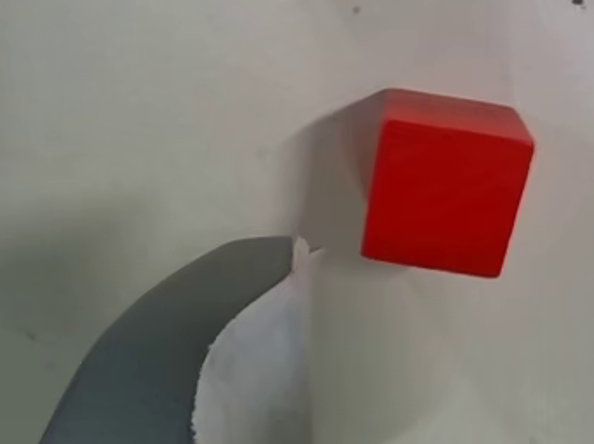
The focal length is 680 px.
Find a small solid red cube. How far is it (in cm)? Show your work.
Pixel: (453, 159)
Edge pixels: (373, 172), (521, 196)
Size in the image = sqrt((521 - 373)^2 + (196 - 172)^2) = 150 px
True size: about 4.0 cm
Depth = focal length * true size / size in the image = 680 * 4.0 / 150 = 18.1 cm
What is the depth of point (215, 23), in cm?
20.7
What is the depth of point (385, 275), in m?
0.240
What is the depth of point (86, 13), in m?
0.210
